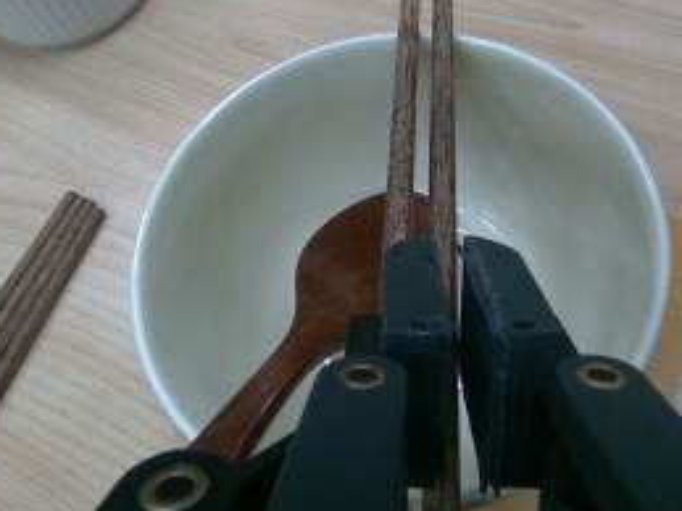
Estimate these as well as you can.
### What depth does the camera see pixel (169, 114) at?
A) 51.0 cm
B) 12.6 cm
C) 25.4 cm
C

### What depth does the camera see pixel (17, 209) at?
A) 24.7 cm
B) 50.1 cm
A

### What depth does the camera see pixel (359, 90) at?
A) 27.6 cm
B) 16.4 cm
B

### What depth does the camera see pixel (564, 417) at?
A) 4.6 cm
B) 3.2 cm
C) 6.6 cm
C

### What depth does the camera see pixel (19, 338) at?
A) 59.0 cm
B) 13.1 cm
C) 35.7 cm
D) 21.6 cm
D

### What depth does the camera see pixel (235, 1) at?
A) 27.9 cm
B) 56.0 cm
A

